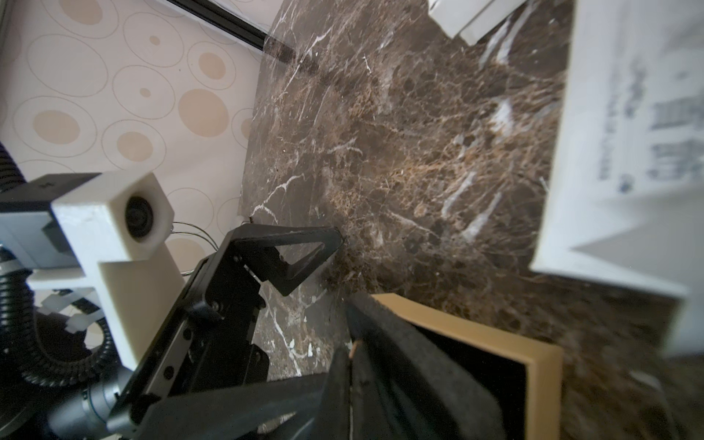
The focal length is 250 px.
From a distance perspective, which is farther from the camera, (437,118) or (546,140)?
(437,118)

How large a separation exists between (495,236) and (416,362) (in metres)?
0.061

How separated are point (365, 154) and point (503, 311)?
12.8cm

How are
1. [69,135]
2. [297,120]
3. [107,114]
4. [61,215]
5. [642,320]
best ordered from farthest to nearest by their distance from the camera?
[107,114] > [69,135] > [297,120] > [61,215] > [642,320]

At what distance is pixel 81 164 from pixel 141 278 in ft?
1.849

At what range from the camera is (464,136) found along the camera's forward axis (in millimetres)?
119

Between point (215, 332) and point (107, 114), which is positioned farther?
point (107, 114)

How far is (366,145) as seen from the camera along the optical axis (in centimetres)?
18.4

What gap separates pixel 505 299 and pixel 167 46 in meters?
0.765

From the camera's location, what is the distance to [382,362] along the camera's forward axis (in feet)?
0.280

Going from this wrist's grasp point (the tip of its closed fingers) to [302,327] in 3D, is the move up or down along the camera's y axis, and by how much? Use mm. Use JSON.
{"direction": "down", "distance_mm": 44}

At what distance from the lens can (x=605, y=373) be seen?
0.232 ft

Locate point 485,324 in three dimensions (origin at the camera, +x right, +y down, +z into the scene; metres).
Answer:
(0.054, 0.040, 0.099)

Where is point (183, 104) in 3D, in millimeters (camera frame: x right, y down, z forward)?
(-388, -246, 569)

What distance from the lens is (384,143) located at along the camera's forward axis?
0.553ft

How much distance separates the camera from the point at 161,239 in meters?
0.120

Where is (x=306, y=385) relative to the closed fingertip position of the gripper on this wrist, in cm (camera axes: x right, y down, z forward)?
(-1.8, 1.1, 0.3)

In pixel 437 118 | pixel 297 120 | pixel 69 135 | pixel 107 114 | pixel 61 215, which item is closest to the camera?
pixel 61 215

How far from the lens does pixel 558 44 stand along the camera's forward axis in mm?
92

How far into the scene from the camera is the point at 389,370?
0.265 feet

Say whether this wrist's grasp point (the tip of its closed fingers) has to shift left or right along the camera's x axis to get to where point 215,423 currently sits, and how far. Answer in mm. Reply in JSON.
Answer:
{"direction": "left", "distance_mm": 50}

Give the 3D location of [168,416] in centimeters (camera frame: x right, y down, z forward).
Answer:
(-6.9, 6.9, 9.2)

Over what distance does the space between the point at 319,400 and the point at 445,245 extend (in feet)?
0.272

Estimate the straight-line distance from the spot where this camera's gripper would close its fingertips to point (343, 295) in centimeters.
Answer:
8.7

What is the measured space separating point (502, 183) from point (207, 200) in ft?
2.114

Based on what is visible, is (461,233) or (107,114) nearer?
(461,233)

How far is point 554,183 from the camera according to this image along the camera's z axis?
2.19 inches
